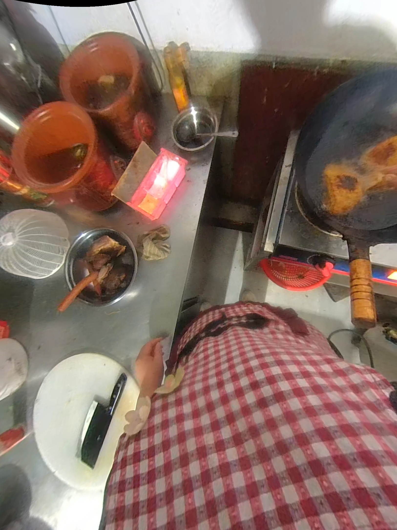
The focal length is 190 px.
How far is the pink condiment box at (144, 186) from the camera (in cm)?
62.4
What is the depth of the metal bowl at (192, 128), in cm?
64.3
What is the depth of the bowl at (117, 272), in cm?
62.3
